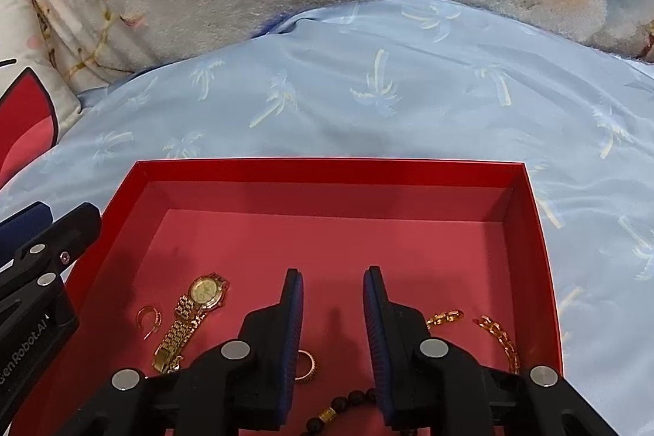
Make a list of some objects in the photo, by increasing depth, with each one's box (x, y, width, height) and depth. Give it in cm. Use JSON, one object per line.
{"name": "gold ring", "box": [474, 315, 46, 59], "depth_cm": 16.0}
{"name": "gold wristwatch", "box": [152, 273, 77, 101], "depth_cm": 19.3}

